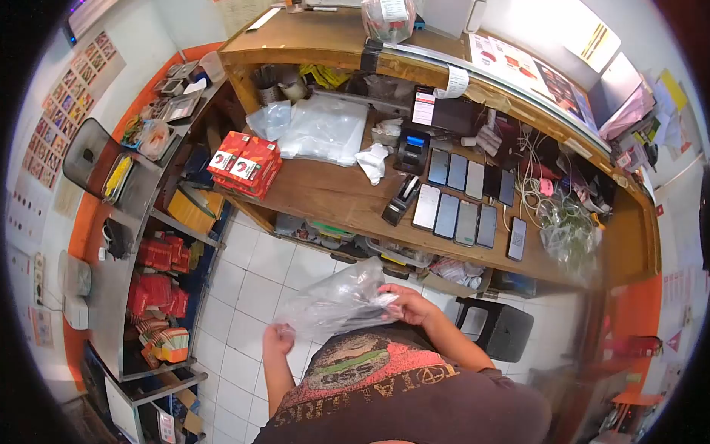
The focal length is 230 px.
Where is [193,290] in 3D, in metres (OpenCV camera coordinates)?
(-1.205, 0.518, 1.377)

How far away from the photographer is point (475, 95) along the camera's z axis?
51.1 centimetres

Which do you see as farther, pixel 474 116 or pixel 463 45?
pixel 474 116

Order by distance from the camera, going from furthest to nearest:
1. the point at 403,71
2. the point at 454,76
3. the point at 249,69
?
the point at 249,69
the point at 403,71
the point at 454,76

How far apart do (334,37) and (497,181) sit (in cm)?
81.0

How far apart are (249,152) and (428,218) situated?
2.177 feet

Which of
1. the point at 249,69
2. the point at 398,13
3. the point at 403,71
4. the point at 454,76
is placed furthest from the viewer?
the point at 249,69

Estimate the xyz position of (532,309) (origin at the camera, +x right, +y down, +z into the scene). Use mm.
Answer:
(1377, 693, 1333)

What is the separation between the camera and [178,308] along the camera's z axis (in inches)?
48.36

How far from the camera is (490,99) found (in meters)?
0.50

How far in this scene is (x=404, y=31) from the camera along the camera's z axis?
44.7 centimetres

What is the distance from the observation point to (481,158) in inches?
33.37

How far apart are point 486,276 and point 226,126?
2161 millimetres

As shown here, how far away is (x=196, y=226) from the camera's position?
1.35m

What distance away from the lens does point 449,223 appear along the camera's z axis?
0.77 m

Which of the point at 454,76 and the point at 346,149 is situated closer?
the point at 454,76

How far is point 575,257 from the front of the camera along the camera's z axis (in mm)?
736

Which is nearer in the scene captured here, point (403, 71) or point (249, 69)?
point (403, 71)

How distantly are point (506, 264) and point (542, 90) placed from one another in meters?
0.65

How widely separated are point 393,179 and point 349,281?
1.351ft

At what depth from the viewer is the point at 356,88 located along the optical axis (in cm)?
87.0

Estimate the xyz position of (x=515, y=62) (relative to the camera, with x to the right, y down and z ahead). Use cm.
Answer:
(57.3, -57.2, 53.5)

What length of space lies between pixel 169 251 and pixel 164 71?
1482mm
